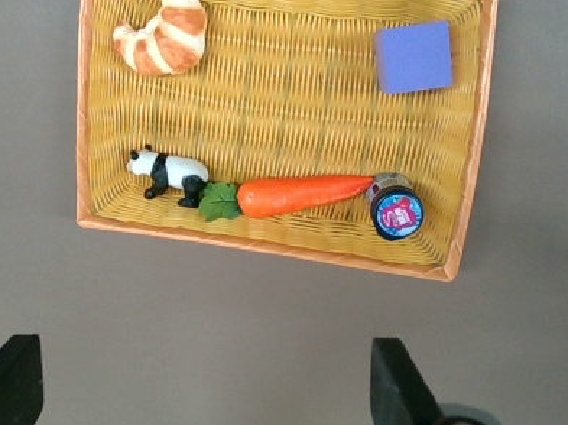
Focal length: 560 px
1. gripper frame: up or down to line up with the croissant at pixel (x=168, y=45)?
up
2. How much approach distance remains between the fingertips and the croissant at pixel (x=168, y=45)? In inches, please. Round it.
16 inches
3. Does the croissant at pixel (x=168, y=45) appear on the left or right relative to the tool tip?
left
